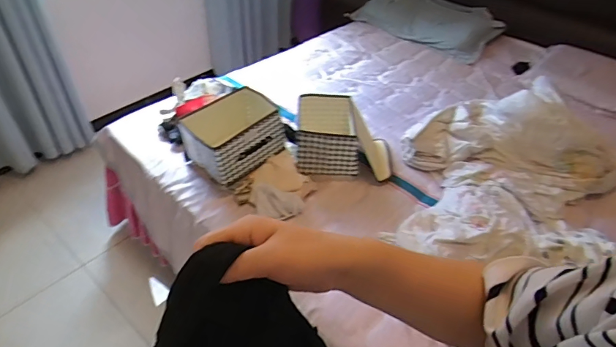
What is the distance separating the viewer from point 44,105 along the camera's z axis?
6.224 feet

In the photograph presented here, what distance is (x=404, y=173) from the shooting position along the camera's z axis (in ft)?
4.575

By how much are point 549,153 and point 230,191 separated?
106.3 centimetres

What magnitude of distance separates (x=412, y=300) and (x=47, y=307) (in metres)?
1.651

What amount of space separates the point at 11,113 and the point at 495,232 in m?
2.003

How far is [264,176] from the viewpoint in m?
1.260

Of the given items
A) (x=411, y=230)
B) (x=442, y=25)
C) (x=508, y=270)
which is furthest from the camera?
(x=442, y=25)

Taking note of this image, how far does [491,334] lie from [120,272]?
1.495 metres

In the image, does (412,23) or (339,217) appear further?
(412,23)

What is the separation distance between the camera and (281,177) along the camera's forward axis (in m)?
1.280

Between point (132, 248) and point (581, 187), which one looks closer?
point (581, 187)

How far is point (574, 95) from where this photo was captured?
179.8 centimetres

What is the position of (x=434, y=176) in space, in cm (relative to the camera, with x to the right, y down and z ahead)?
(42.4, 1.1, 137.3)

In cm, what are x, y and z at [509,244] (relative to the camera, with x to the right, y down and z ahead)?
(54.4, 19.3, 110.9)

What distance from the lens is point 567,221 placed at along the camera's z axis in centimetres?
130.0

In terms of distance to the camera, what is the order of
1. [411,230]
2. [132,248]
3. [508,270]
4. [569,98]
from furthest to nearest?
1. [569,98]
2. [132,248]
3. [411,230]
4. [508,270]

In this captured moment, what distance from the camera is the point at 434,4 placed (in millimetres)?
2333

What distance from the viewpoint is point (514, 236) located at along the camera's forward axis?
3.675 ft

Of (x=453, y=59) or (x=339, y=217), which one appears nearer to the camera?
(x=339, y=217)

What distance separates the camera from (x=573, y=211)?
1.339 m

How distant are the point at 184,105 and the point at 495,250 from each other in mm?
1102

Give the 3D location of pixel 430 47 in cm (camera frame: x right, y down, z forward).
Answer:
(64.2, -66.1, 215.1)

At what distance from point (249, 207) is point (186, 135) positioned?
28.1 cm
